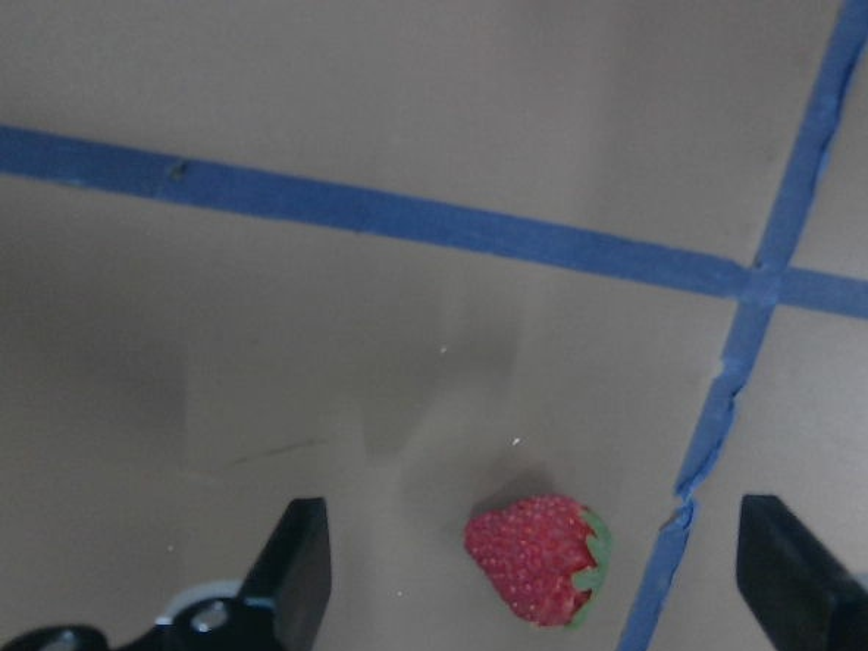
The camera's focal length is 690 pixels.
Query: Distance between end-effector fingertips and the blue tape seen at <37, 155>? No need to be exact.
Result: 13 centimeters
